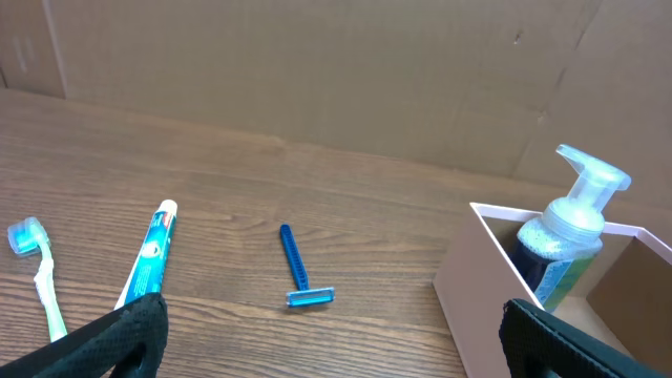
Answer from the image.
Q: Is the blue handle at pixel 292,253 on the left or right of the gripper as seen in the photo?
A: left
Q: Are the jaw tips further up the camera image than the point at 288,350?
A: yes
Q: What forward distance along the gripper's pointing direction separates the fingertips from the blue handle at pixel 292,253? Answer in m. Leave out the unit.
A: 0.215
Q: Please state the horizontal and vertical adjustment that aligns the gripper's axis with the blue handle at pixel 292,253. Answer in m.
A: 0.046 left, 0.141 down
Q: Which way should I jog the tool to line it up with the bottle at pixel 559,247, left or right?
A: right
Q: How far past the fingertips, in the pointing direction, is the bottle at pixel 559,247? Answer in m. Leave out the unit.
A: 0.161
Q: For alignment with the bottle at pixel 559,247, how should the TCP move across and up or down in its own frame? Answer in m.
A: 0.184 right, 0.093 down
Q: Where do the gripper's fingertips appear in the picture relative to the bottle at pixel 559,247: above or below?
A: below
